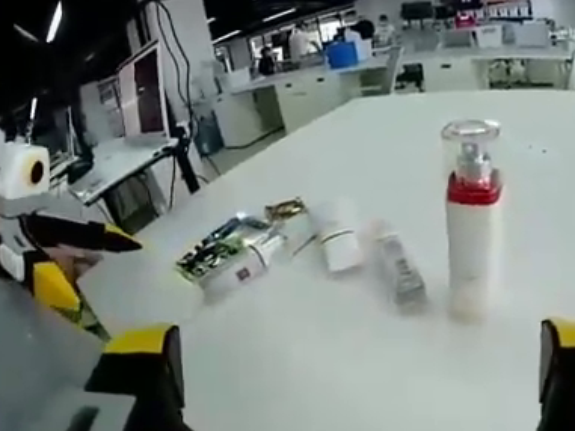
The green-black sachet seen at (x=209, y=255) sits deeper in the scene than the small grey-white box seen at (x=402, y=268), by one hundred eighty-nine millimetres.
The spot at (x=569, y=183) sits three hundred twenty-four millimetres from the camera.
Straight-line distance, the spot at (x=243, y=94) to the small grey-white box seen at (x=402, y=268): three thousand eight hundred ninety-nine millimetres.
